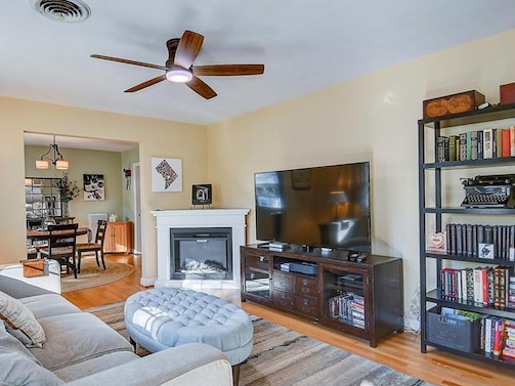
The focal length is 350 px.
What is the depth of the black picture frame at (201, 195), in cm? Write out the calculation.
Opposite edges: (201, 184), (201, 205)
True size ≈ 30.7 cm
Apparent size = 205 − 184 = 21 px
Depth = focal length × true size ÷ apparent size = 350 × 30.7 ÷ 21 = 511.7 cm
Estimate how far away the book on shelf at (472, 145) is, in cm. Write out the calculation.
Opposite edges: (472, 131), (471, 159)
True size ≈ 20.8 cm
Apparent size = √((472 − 471)² + (159 − 131)²) = 28 px
Depth = focal length × true size ÷ apparent size = 350 × 20.8 ÷ 28 = 260.0 cm
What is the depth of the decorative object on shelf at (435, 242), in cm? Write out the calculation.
Opposite edges: (436, 232), (436, 253)
True size ≈ 16.7 cm
Apparent size = 253 − 232 = 21 px
Depth = focal length × true size ÷ apparent size = 350 × 16.7 ÷ 21 = 278.3 cm
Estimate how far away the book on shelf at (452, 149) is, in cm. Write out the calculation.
Opposite edges: (452, 135), (452, 161)
True size ≈ 19.9 cm
Apparent size = 161 − 135 = 26 px
Depth = focal length × true size ÷ apparent size = 350 × 19.9 ÷ 26 = 267.9 cm
